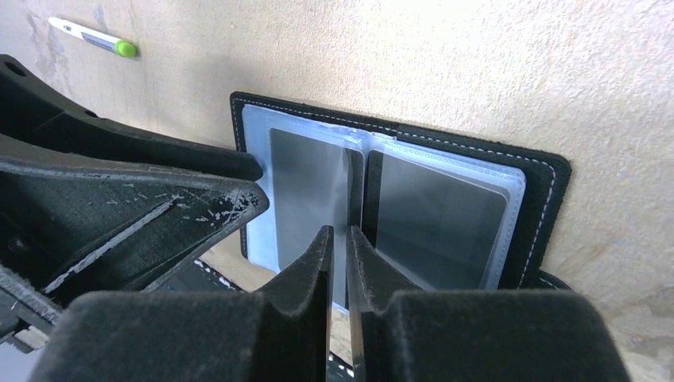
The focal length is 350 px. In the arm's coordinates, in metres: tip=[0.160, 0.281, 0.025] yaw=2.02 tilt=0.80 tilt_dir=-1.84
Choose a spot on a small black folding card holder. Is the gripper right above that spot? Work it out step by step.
Small black folding card holder: pixel (544, 166)
Going straight down, the gripper lands at: (354, 222)
Offset right in the image ≈ 0.069 m
Offset up in the image ≈ 0.040 m
Image right, in the arm's axes = (cos(yaw), sin(yaw)) = (cos(2.02), sin(2.02)) = (-0.434, 0.901)
Image up, in the arm's axes = (-sin(yaw), cos(yaw)) = (-0.901, -0.434)
Move = offset right · image right + offset up · image up = 0.069 · (-0.434, 0.901) + 0.040 · (-0.901, -0.434) = (-0.066, 0.045) m
New position = tip + move = (0.160, 0.281) + (-0.066, 0.045) = (0.094, 0.326) m
Distance to move = √((-0.066)² + 0.045²) = 0.080 m
Lined up (within 0.02 m)? 0.080 ≥ 0.02, so no
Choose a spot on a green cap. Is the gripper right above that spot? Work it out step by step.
Green cap: pixel (125, 48)
Going straight down, the gripper lands at: (354, 222)
Offset right in the image ≈ -0.179 m
Offset up in the image ≈ 0.075 m
Image right, in the arm's axes = (cos(yaw), sin(yaw)) = (cos(2.02), sin(2.02)) = (-0.434, 0.901)
Image up, in the arm's axes = (-sin(yaw), cos(yaw)) = (-0.901, -0.434)
Move = offset right · image right + offset up · image up = -0.179 · (-0.434, 0.901) + 0.075 · (-0.901, -0.434) = (0.010, -0.194) m
New position = tip + move = (0.160, 0.281) + (0.010, -0.194) = (0.170, 0.087) m
Distance to move = √(0.010² + (-0.194)²) = 0.194 m
Lined up (within 0.02 m)? 0.194 ≥ 0.02, so no
